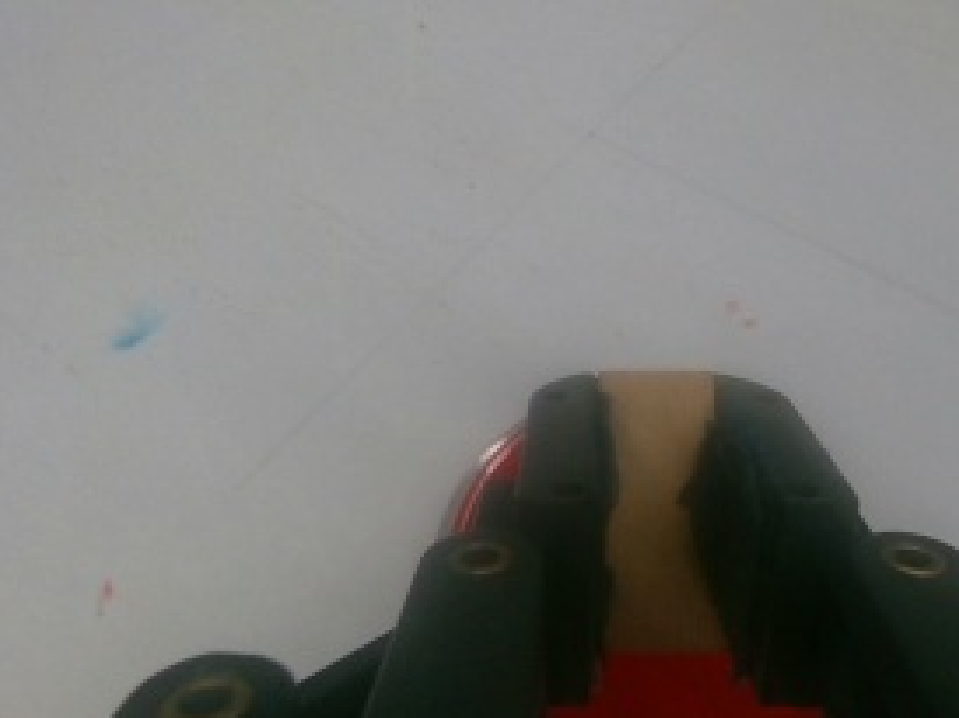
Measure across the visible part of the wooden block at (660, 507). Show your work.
True span ~ 3.4 cm
Endpoints: (657, 371), (665, 648)
Span in the image = sqrt((665 - 657)**2 + (648 - 371)**2) = 277 px
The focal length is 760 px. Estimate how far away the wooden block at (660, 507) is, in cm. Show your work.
Distance from the camera = focal length * true span / span in the image = 760 * 3.4 / 277 = 9.3 cm
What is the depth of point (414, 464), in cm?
15.8
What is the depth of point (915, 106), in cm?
23.0
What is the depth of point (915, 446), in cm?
16.9
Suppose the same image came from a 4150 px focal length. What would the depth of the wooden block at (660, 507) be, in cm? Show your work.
Distance from the camera = focal length * true span / span in the image = 4150 * 3.4 / 277 = 50.9 cm
